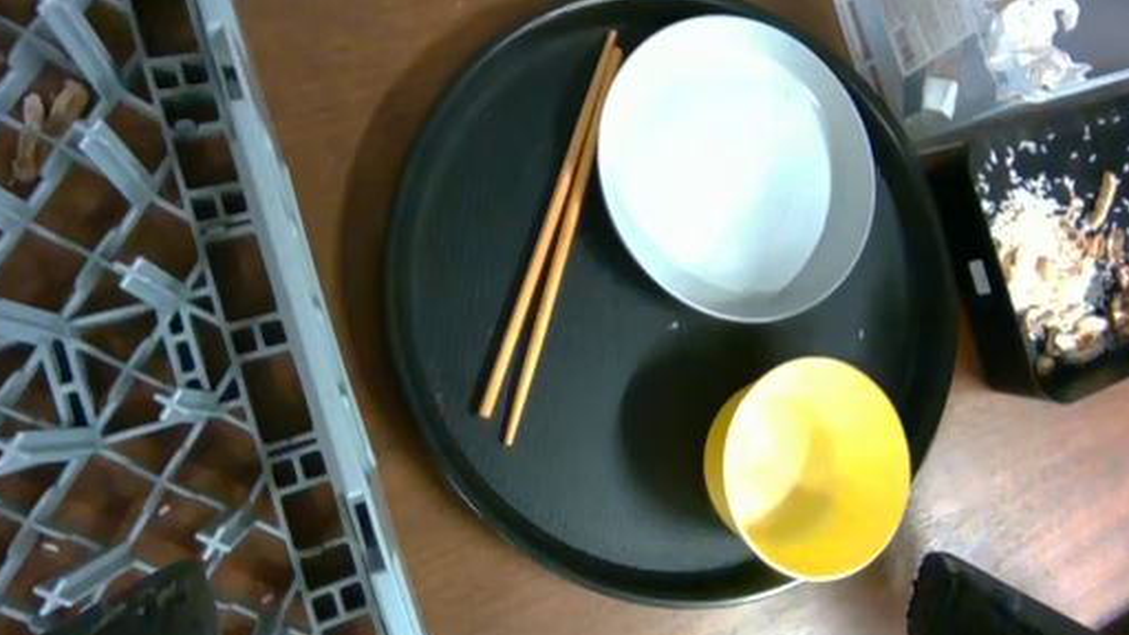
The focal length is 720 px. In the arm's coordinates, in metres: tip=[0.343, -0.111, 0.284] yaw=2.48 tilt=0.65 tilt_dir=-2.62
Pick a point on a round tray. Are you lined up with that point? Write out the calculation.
Round tray: at (589, 492)
Going straight down, the gripper lands at: (410, 479)
Gap right in the image ≈ 0.098 m
Gap up in the image ≈ -0.007 m
Image right, in the arm's axes = (cos(yaw), sin(yaw)) = (cos(2.48), sin(2.48)) = (-0.789, 0.614)
Image up, in the arm's axes = (-sin(yaw), cos(yaw)) = (-0.614, -0.789)
Move = gap right × image right + gap up × image up = 0.098 × (-0.789, 0.614) + (-0.007) × (-0.614, -0.789) = (-0.073, 0.066) m
Goal = tip + move = (0.343, -0.111) + (-0.073, 0.066) = (0.270, -0.045) m
Distance to move = √((-0.073)² + 0.066²) = 0.098 m
Lined up (within 0.02 m)? 0.098 ≥ 0.02, so no
